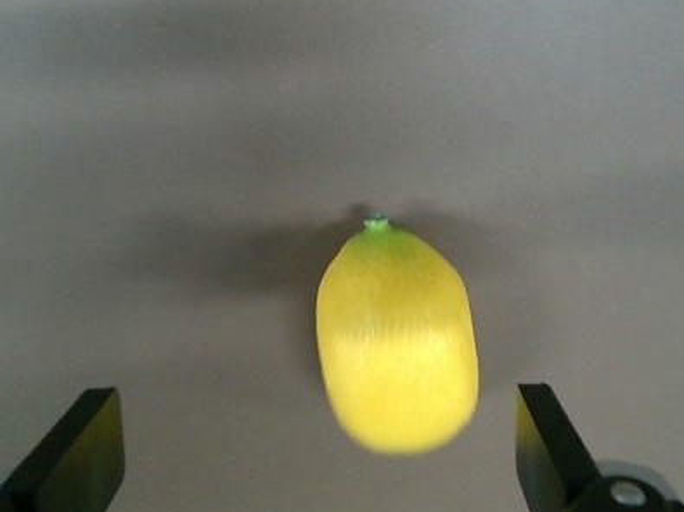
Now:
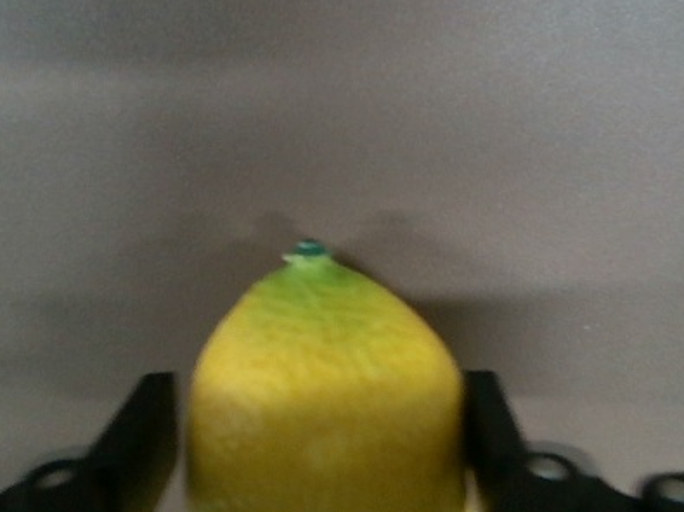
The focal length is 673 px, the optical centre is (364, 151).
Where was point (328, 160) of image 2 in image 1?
[362, 171]
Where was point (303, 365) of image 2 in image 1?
[360, 276]
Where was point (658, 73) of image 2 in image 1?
[541, 109]
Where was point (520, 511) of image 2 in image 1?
on the gripper
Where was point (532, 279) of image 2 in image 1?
[485, 232]
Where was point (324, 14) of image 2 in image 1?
[355, 92]
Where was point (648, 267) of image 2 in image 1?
[551, 219]
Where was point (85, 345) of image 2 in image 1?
[225, 294]
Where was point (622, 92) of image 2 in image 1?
[522, 121]
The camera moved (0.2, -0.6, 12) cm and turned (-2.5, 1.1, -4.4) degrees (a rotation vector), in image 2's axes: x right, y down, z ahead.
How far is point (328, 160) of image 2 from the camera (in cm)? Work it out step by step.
Same point in image 1: (362, 171)
Lens distortion: small
With the camera's turn undone = (362, 171) rotated by (2.5, -1.1, 4.4) degrees = (349, 141)
Shift in x = 349 - 328 = 21 px
Pixels from centre = 349 - 364 = -15 px
Depth = (focal length × move right - pixels from centre × move ahead) / shift = (673 × 0.2 - (-15) × 12) / 21 = (134.6 - (-180)) / 21 = 314.6 / 21 = 15.0 cm
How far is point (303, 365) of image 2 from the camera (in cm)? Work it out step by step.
Same point in image 1: (360, 276)
Lens distortion: small
With the camera's turn undone = (360, 276) rotated by (2.5, -1.1, 4.4) degrees = (339, 245)
Shift in y = 245 - 365 = -120 px
Pixels from centre = 245 - 151 = 94 px
Depth = (focal length × move down - pixels from centre × move ahead) / shift = (673 × (-0.6) - 94 × 12) / (-120) = (-403.8 - 1128) / (-120) = -1531.8 / (-120) = 12.8 cm
